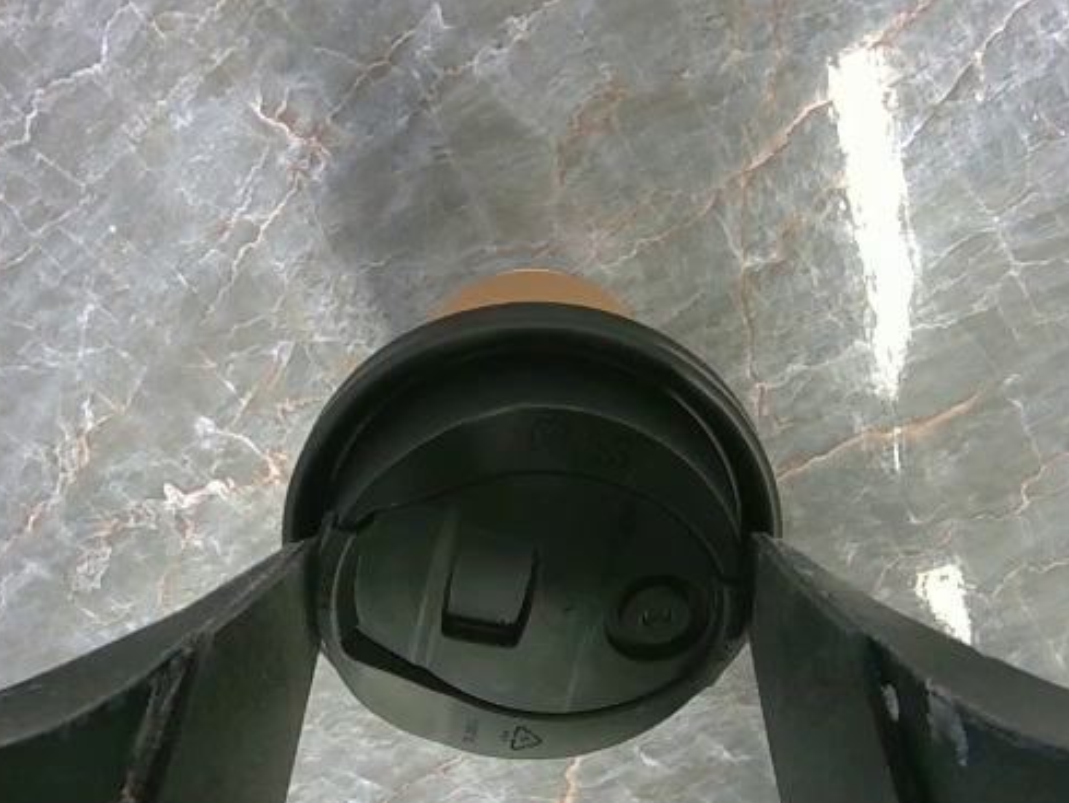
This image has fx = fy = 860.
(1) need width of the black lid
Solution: 0.077 m.
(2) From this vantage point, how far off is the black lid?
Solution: 0.130 m.
